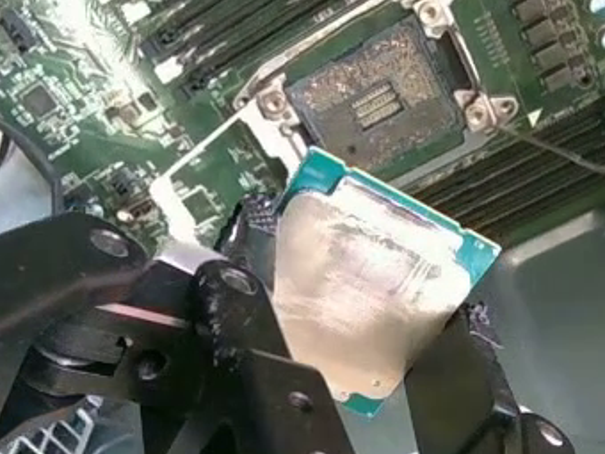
distance from the chip located at (378,104) to the motherboard located at (513,63) ... 2 inches.
camera-to-chip located at (378,104) distance ... 11 inches.
the chip located at (378,104) width, estimated ... 2 inches.
